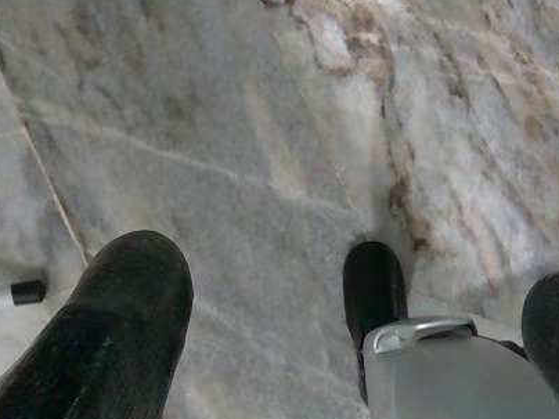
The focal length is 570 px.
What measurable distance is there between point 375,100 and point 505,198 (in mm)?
191

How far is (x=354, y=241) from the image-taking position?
654mm

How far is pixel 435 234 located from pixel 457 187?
0.199 ft

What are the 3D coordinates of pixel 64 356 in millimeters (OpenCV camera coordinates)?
(-25, 17, 66)

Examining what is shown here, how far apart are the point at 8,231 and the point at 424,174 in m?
0.50

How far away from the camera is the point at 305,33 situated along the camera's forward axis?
2.194ft

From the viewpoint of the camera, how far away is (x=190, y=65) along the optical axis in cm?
68.1

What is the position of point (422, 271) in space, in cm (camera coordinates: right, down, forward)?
(16.8, 7.3, 64.8)

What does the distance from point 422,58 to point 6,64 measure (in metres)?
0.49

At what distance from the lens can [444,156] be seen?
65.0cm

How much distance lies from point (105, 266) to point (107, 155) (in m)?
0.63

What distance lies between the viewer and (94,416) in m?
0.06

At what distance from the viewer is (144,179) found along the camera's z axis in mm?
684

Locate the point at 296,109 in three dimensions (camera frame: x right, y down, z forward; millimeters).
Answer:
(21, -115, 666)

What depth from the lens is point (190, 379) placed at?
66.7 centimetres

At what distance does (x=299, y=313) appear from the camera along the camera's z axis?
0.66 metres

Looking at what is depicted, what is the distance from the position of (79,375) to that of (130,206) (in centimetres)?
64.0

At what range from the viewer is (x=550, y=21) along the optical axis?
2.111 ft
